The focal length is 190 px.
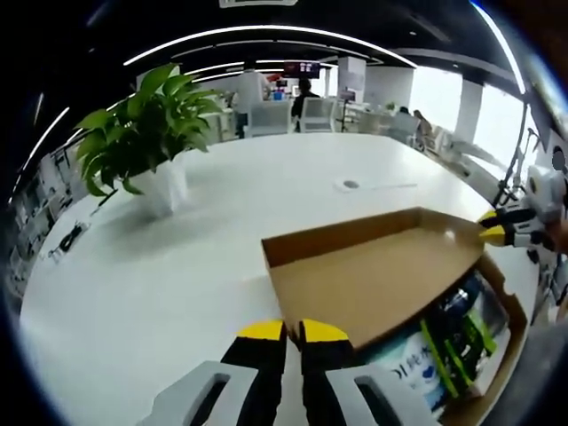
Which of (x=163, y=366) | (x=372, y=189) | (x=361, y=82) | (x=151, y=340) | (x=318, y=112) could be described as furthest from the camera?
(x=361, y=82)

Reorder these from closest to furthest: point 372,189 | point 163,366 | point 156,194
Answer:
point 163,366, point 156,194, point 372,189

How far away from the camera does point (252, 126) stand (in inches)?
67.21

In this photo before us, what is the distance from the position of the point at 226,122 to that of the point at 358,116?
2.79 metres

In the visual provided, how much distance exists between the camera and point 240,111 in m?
2.02

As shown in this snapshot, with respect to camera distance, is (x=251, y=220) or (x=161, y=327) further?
(x=251, y=220)

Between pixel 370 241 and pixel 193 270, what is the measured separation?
0.28m

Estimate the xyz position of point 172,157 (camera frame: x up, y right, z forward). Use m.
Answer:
(0.152, -0.245, 0.302)

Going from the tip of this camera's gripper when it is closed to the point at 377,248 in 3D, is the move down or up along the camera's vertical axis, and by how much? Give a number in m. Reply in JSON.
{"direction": "up", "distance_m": 0.027}

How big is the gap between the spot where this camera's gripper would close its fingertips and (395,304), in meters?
0.11

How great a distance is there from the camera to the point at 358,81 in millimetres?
2385

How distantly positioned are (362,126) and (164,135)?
13.155 feet

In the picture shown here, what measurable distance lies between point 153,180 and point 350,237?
389 millimetres

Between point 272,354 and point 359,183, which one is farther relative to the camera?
point 359,183

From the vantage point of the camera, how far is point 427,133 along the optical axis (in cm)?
255.1

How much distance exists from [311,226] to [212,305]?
217mm

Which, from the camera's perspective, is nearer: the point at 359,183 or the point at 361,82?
the point at 359,183

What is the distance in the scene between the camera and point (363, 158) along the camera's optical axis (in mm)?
629

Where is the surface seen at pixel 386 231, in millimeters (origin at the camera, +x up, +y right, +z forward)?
(2, 149, 276)

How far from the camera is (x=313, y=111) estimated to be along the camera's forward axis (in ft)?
6.60

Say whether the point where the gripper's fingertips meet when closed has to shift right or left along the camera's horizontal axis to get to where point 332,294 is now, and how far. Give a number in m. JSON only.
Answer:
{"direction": "right", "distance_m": 0.042}

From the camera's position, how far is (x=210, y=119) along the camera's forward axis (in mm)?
2265

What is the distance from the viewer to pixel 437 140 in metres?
2.98

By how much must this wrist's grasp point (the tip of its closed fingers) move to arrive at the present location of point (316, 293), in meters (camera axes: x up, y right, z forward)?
(-0.012, 0.026, 0.061)

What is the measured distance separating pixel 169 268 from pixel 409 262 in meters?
0.37

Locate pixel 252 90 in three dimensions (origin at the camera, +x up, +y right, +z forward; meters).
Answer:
(1.802, -0.519, 1.831)

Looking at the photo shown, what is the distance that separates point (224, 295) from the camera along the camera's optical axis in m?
0.24
